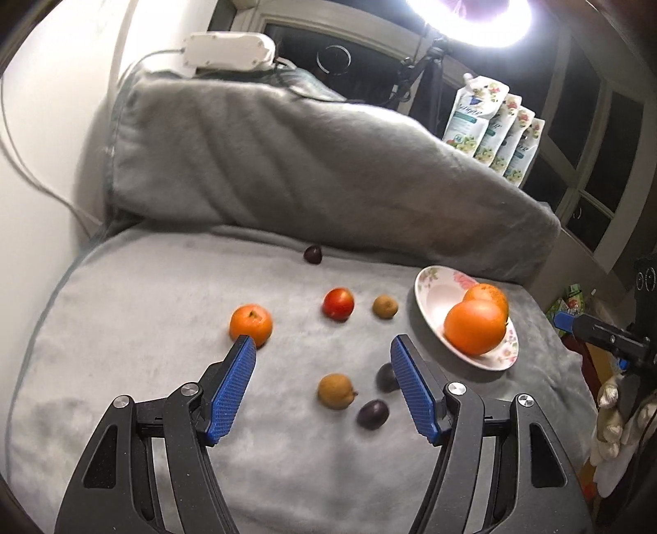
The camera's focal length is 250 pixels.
**The white floral plate at [441, 288] stays put; to reach it, must the brown round fruit at [336, 394] move farther from the camera or closer to it?**
farther

**Would a person carrying the white floral plate at [441, 288] over to the brown round fruit at [336, 394] have to move it toward the right or the left side of the photo?**
left

**which way does the red tomato at [338, 301] need to move to get to the white floral plate at [441, 288]? left or right?**
right

**On screen, must the brown round fruit at [336, 394] move down or up to reach the white floral plate at [441, 288]?**
up

**Using the red tomato at [338, 301] as the origin, is the brown round fruit at [336, 394] up or down along the image's vertical axis?**
down

**From what you can see, is the red tomato at [338, 301] too wide to fit between fingers opened to 2cm? Return a boolean.**
true

